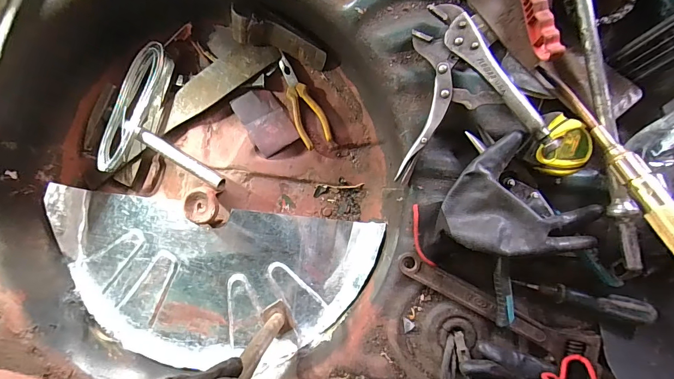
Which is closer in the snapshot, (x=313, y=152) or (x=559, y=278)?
(x=559, y=278)

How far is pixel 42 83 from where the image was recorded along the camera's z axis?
0.55 m

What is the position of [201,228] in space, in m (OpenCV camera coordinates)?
(-0.225, 0.065, 0.587)

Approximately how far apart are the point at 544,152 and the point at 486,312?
0.20 metres

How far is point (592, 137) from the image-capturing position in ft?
1.26

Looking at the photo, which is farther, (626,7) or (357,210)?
(357,210)

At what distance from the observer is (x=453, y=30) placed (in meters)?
0.41

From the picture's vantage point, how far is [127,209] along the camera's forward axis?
24.13 inches

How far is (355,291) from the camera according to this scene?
0.56 m

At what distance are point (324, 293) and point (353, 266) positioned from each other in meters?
0.07

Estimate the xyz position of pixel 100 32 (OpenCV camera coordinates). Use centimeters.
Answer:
(-37.2, -24.7, 55.5)

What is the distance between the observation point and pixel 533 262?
0.45m

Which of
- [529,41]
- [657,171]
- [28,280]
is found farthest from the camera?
[28,280]

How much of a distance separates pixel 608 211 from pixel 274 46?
20.18 inches

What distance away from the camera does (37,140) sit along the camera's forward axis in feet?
1.89

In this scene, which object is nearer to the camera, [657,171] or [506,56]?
[657,171]

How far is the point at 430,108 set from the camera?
43.7cm

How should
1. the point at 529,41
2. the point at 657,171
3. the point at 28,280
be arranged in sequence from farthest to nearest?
the point at 28,280
the point at 529,41
the point at 657,171

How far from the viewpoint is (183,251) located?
58.9cm

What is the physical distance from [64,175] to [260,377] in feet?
1.60

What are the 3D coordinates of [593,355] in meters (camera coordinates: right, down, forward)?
(0.299, 0.195, 0.414)

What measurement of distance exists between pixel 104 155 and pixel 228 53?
26.7cm

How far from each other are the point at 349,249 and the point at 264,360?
0.721 ft
